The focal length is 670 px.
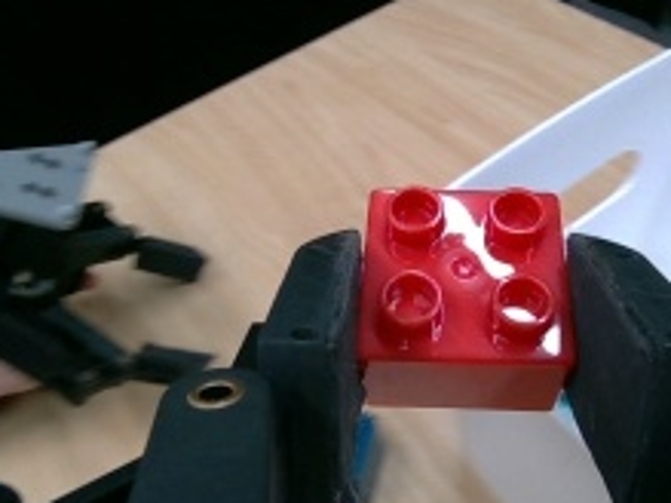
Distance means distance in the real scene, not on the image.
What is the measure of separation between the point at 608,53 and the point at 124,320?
0.404 meters

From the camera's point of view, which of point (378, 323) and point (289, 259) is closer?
point (378, 323)

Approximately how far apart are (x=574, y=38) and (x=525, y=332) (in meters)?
0.501

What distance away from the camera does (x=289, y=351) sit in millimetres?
76

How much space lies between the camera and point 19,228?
0.318m

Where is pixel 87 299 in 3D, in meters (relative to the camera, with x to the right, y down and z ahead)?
(-0.156, 0.030, 0.441)

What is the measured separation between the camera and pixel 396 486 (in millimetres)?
311

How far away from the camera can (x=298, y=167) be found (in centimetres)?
48.8

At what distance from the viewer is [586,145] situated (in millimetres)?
254

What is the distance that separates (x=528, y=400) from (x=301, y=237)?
1.114 feet

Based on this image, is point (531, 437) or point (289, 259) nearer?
point (531, 437)

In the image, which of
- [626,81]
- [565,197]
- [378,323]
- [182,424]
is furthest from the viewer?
[565,197]

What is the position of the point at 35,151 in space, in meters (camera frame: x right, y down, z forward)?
(-0.137, -0.046, 0.324)

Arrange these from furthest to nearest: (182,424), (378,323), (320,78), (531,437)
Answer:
(320,78), (531,437), (378,323), (182,424)

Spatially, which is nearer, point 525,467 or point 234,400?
point 234,400

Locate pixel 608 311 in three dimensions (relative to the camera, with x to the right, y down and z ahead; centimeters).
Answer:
(3.5, 0.8, 8.3)

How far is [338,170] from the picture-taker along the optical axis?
18.79 inches

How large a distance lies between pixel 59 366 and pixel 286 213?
18.2 centimetres

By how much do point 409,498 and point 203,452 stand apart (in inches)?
10.44

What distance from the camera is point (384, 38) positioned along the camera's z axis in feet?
1.911

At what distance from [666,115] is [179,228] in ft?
1.053

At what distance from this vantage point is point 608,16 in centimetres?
138.3

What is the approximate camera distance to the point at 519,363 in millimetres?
94
